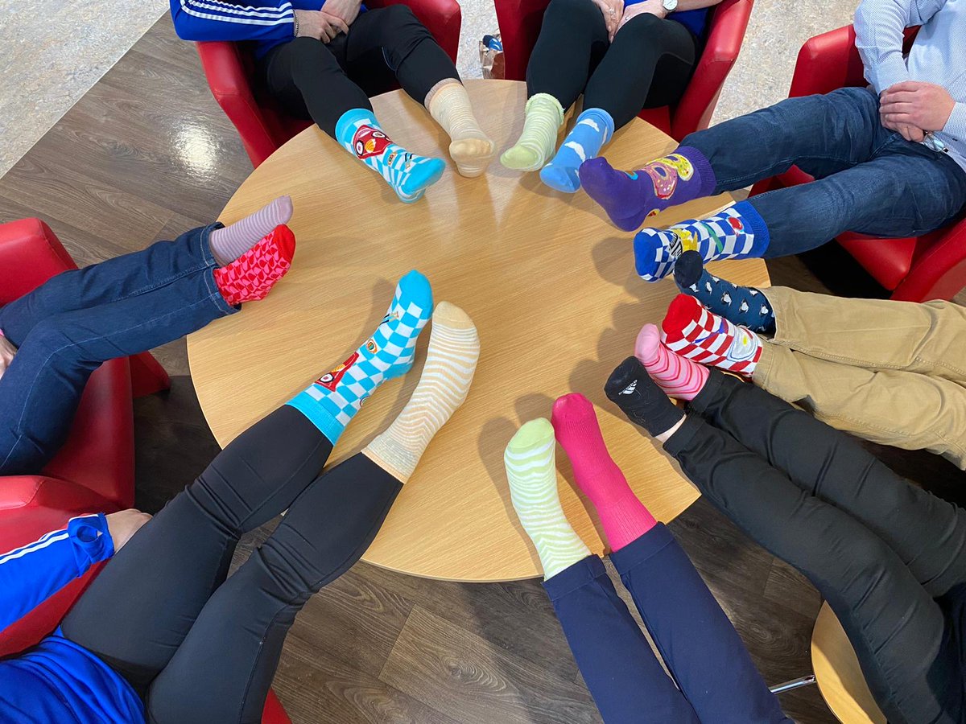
The light green striped sock at pixel [540, 496] lies at roughly 1.31 m from the camera.
The depth at the colorful sock at pixel [430, 392] is 1.38 m.
The actual distance between the colorful sock at pixel [430, 392] and the light green striped sock at pixel [540, 496] is close to 0.26 m.
Of the hot pink sock at pixel [599, 472] and the surface at [783, 225], the one farther from the camera is the surface at [783, 225].
The z-distance from the camera to the surface at [32, 355] is 1.47 m.
In this photo, of the surface at [12, 376] and the surface at [361, 27], the one closer to the camera is the surface at [12, 376].
